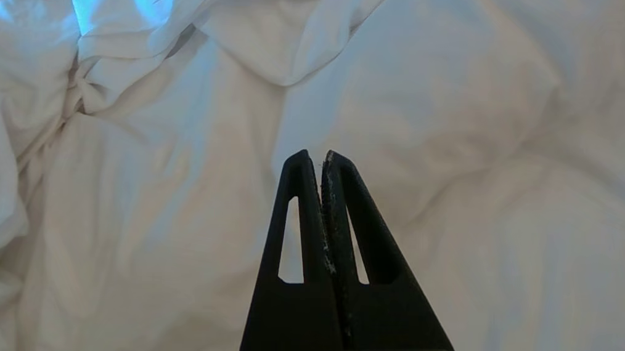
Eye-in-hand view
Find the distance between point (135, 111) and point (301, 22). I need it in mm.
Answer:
About 152 mm, straight-line.
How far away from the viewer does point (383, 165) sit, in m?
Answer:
Roughly 0.253 m from the viewpoint.
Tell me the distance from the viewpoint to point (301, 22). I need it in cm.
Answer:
About 32.3 cm from the camera.
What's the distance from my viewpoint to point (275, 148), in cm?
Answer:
It's about 28.6 cm away.
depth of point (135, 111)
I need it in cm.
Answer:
Its depth is about 31.8 cm.
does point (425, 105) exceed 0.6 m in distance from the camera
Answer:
no
